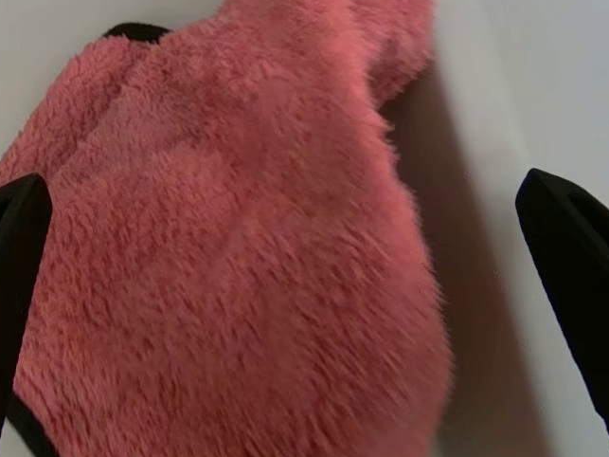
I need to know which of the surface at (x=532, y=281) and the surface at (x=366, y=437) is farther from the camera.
The surface at (x=532, y=281)
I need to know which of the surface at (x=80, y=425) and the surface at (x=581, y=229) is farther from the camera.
The surface at (x=80, y=425)
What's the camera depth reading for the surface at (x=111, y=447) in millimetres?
146 millimeters
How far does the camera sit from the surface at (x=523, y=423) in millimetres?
145 millimeters
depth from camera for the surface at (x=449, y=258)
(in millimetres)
156 millimeters
